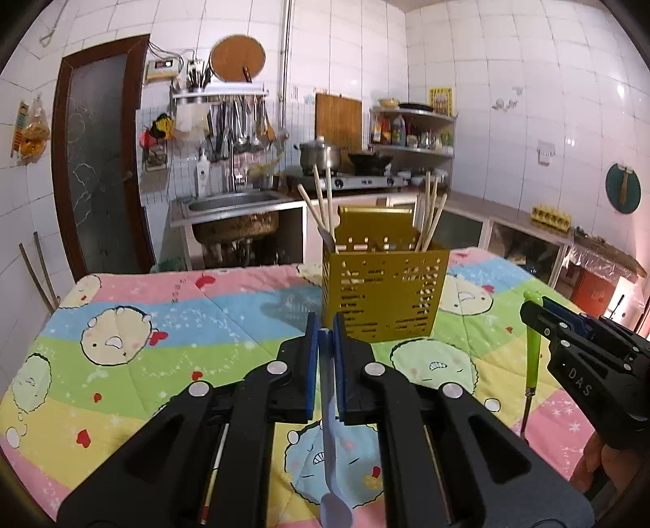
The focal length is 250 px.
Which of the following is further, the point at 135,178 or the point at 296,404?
the point at 135,178

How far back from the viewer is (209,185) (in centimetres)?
136.9

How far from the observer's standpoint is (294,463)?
16.5cm

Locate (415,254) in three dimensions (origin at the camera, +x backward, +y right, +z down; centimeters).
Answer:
(-27.6, 10.4, -0.5)

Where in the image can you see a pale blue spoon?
(329, 450)

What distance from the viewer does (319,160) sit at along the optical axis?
4.396 ft

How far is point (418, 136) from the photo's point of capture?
184.1 centimetres

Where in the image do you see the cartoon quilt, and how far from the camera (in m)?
[134,337], 0.277 m

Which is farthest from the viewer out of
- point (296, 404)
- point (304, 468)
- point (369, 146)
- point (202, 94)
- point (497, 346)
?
point (369, 146)

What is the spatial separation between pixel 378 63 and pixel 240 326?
2.36 metres

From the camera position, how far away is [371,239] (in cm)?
34.4

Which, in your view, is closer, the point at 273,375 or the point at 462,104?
the point at 273,375

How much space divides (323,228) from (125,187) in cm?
148.5

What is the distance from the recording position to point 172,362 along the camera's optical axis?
0.835ft

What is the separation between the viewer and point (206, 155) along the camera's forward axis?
1281 mm

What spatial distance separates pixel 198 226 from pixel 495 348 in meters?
1.16

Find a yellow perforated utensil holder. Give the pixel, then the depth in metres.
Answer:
(384, 293), 0.291 metres

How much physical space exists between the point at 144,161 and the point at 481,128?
2.40 metres

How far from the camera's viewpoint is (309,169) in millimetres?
1382

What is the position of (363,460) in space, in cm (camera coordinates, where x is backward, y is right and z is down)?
(-16.6, 3.4, 17.8)
